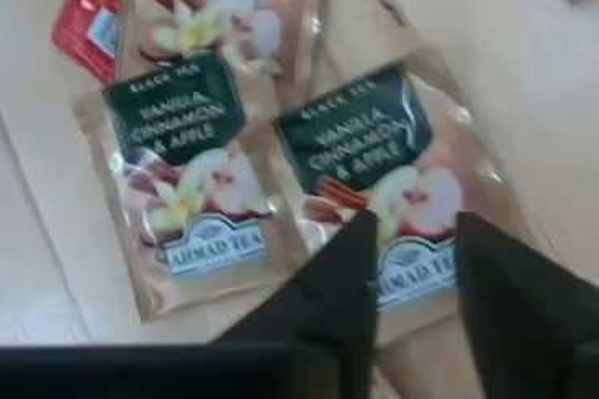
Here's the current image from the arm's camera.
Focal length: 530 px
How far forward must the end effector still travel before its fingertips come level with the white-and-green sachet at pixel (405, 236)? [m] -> Approximately 0.043 meters
